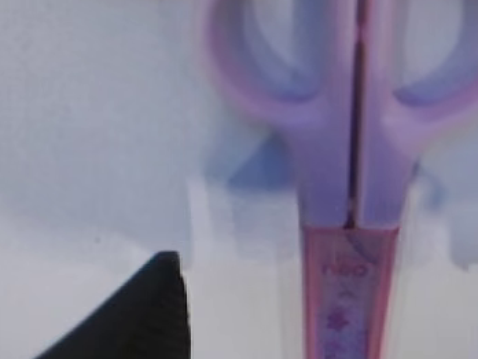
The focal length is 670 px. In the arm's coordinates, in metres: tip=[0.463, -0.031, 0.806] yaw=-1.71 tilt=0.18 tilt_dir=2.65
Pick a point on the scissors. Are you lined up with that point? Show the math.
Scissors: pixel (356, 138)
Spot straight below the gripper: (334, 242)
Error right in the picture ≈ 0.003 m
Error up in the picture ≈ 0.021 m
Picture right, in the arm's axes = (cos(yaw), sin(yaw)) = (cos(-1.71), sin(-1.71)) = (-0.139, -0.990)
Picture up, in the arm's axes = (-sin(yaw), cos(yaw)) = (0.990, -0.139)
Move = error right * picture right + error up * picture up = 0.003 * (-0.139, -0.990) + 0.021 * (0.990, -0.139) = (0.020, -0.006) m
Goal = tip + move = (0.463, -0.031) + (0.020, -0.006) = (0.483, -0.037) m
Length of the move = sqrt(0.020^2 + (-0.006)^2) = 0.021 m
Lined up (within 0.02 m)? 0.021 >= 0.02, so no
